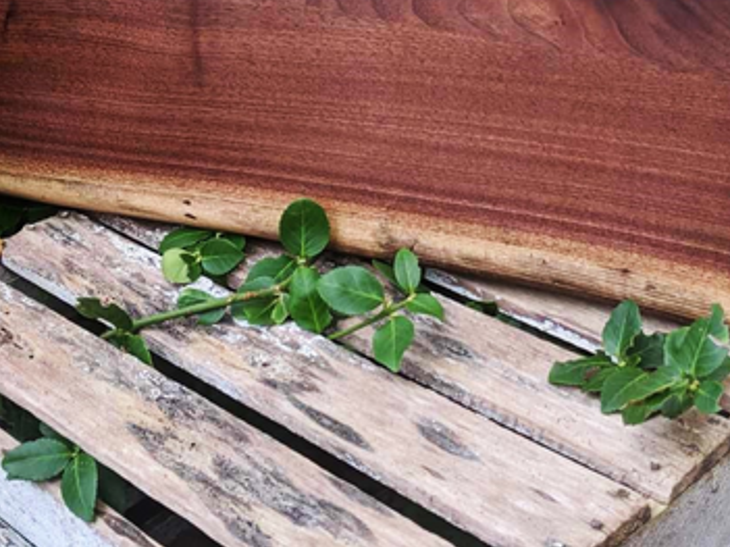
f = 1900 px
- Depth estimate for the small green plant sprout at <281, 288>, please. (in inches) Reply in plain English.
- Along the camera's viewing axis, the small green plant sprout at <281, 288> is 34.9 in out.
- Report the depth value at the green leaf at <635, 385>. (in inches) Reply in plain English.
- The green leaf at <635, 385> appears at a camera distance of 31.0 in.
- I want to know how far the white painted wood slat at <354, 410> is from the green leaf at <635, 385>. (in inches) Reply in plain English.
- The direct distance between the white painted wood slat at <354, 410> and the green leaf at <635, 385> works out to 4.8 in.
